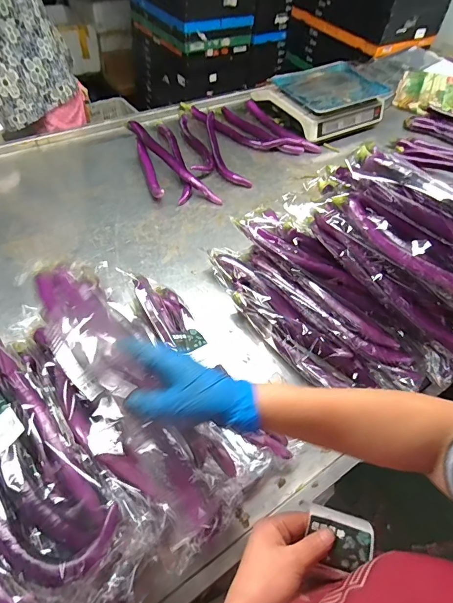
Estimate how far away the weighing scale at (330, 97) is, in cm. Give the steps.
Endpoints: (252, 97), (391, 91)
Actual span ≈ 46.1 cm
Span in the image = √((391 − 252)² + (97 − 91)²) = 139 px
Focal length ≈ 370 px
Distance from the camera = focal length × actual span / span in the image = 370 × 46.1 / 139 = 122.7 cm
